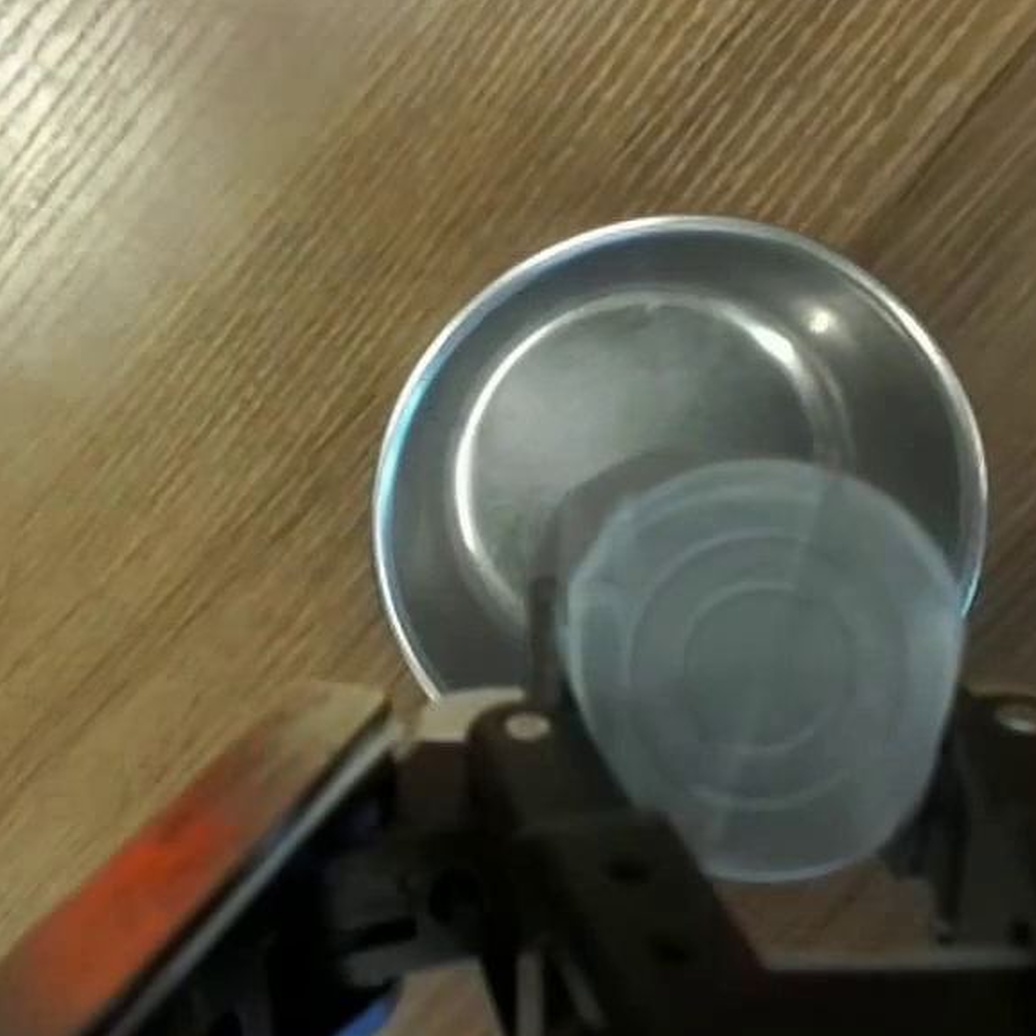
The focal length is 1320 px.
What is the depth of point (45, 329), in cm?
29.0
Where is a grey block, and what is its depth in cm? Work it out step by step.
Position in the image: (769, 640)
Edge pixels: (694, 468), (853, 864)
Size in the image = √((853 - 694)² + (864 - 468)²) = 427 px
Actual size ≈ 4.3 cm
Distance from the camera = focal length · actual size / size in the image = 1320 · 4.3 / 427 = 13.3 cm
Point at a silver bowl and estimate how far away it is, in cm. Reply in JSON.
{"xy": [618, 390], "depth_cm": 29.3}
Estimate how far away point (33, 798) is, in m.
0.316
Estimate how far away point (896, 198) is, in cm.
28.7
